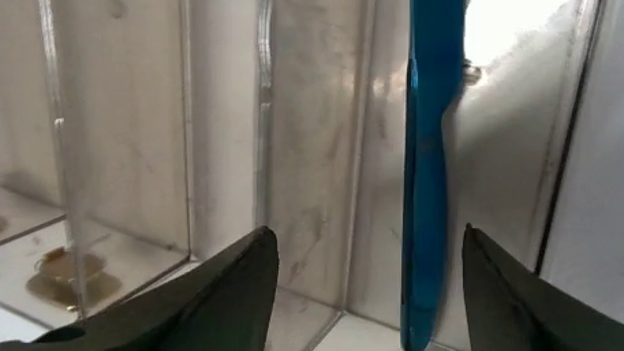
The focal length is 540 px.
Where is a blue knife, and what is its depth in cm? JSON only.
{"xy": [436, 63], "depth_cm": 17.2}
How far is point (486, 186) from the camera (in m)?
0.186
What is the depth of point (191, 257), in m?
0.254
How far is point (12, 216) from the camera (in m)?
0.267
